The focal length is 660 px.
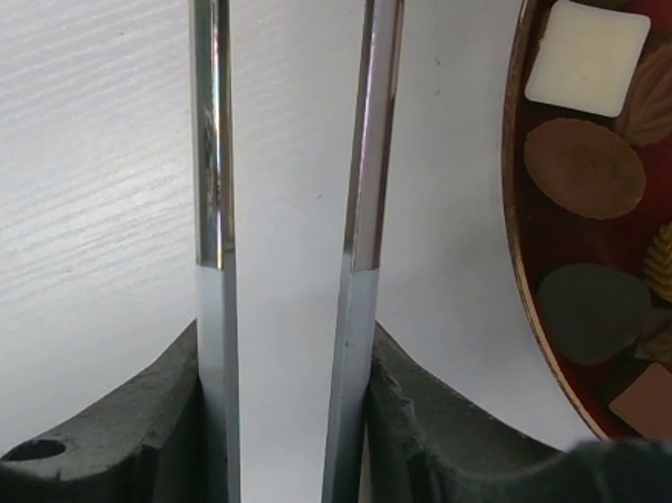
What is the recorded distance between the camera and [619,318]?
20.6 centimetres

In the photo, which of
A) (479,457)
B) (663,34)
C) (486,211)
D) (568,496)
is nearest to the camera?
(568,496)

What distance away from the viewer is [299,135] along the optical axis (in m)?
0.205

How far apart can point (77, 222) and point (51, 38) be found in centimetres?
5.7

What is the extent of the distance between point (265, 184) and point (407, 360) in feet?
0.361

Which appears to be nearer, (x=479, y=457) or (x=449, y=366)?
(x=479, y=457)

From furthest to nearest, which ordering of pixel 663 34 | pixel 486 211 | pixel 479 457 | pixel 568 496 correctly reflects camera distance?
pixel 486 211 → pixel 663 34 → pixel 479 457 → pixel 568 496

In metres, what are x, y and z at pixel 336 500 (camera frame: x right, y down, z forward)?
(0.000, 0.040, 0.106)

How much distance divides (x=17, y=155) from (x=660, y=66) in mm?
191

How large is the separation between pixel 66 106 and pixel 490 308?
0.498ft

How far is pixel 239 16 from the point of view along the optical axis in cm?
19.3

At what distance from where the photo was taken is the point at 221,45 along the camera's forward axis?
0.091 m

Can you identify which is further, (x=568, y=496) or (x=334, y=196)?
(x=334, y=196)

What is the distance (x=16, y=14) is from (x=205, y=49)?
13.2cm

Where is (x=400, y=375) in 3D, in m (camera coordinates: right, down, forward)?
(0.010, 0.019, 0.103)

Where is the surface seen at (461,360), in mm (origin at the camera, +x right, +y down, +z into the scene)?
(43, 38, 232)

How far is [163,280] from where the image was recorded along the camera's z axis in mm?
217

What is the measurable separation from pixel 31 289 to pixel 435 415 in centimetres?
17.2

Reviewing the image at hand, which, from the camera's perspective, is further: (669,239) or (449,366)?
(449,366)

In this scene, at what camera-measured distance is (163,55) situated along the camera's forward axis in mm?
195

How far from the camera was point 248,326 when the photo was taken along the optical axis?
0.224 meters

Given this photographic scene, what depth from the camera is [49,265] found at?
213mm

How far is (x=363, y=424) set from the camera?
105 mm
